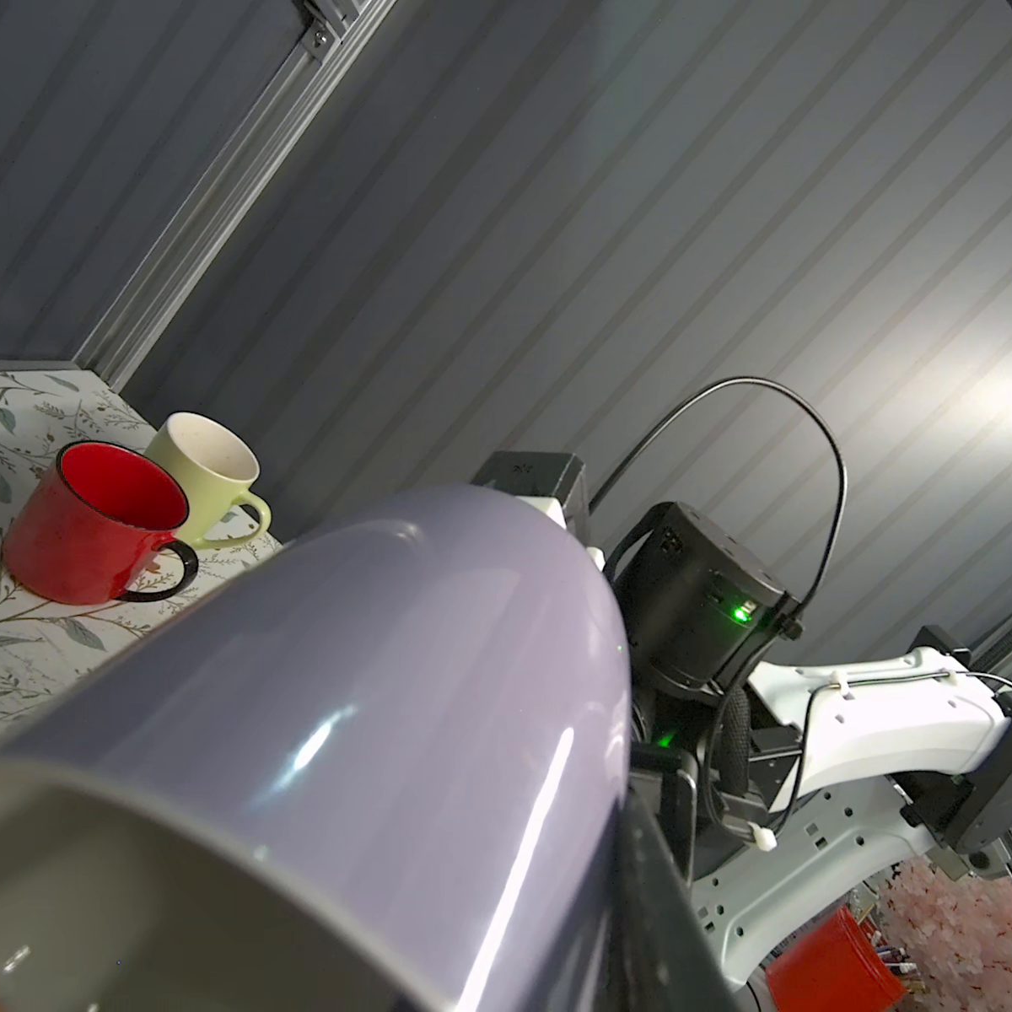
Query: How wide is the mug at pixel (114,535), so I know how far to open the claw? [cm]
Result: 14.9
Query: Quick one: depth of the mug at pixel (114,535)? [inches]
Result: 15.8
